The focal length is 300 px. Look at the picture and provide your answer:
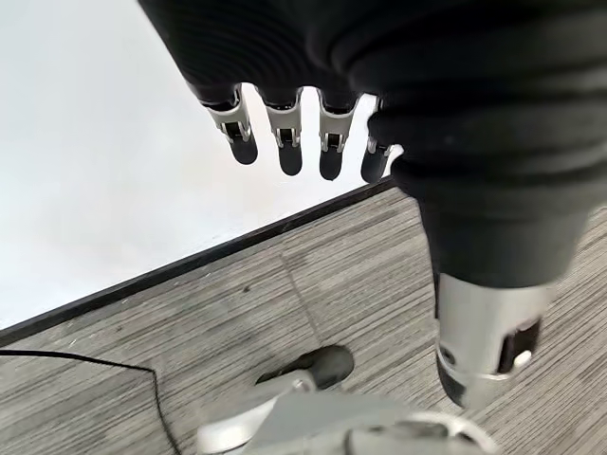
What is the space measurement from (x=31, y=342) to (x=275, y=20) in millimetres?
672

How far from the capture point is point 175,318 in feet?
1.787

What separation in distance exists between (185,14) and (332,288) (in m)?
0.560

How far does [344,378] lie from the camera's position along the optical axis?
1.822 ft

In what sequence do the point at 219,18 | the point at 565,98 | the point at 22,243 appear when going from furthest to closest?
the point at 22,243 > the point at 219,18 > the point at 565,98

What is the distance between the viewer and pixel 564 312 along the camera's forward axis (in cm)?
67.0

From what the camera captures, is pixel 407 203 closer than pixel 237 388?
No

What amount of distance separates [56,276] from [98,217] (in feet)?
0.529

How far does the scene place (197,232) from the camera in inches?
20.62

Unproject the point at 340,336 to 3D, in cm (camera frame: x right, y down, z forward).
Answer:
(5.8, 18.0, 58.0)

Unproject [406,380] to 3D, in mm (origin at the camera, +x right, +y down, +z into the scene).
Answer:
(185, 263, 575)

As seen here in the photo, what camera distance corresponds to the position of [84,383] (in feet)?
1.620

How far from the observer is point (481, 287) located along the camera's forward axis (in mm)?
67

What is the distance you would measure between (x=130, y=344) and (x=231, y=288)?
0.632 ft

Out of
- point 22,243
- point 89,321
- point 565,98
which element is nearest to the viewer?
point 565,98

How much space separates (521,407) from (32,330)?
91.4cm

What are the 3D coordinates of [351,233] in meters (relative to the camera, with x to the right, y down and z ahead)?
(0.089, -0.023, 0.645)

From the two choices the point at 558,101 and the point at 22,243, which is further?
the point at 22,243

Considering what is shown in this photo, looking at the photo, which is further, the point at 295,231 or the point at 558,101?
the point at 295,231

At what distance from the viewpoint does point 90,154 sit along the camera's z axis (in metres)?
0.324

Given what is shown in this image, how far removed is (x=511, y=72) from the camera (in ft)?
0.143

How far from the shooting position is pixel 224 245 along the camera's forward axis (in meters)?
0.580

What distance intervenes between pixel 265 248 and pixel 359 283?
0.684 feet
